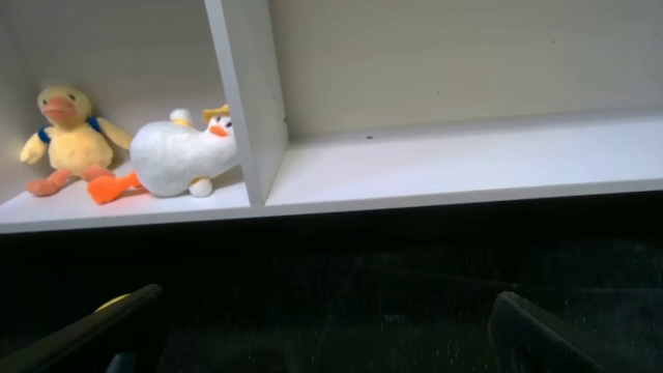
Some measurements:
When swapping the yellow plush duck at pixel (73, 139) and the white plush duck at pixel (182, 155), which object travels toward the right of the frame: the white plush duck at pixel (182, 155) or the yellow plush duck at pixel (73, 139)?
[1] the yellow plush duck [2] the white plush duck
1
If you removed whichever of the yellow plush duck at pixel (73, 139) or the white plush duck at pixel (182, 155) is further right in the image, which would remain?
[1] the white plush duck [2] the yellow plush duck
2
